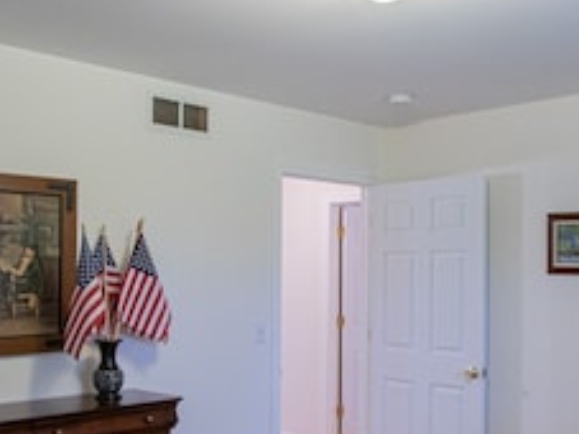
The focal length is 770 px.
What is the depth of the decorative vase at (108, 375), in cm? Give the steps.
Edge pixels: (108, 339), (108, 404)
Real span: about 29.5 cm
Span in the image = 404 - 339 = 65 px
Depth = focal length * real span / span in the image = 770 * 29.5 / 65 = 349.5 cm
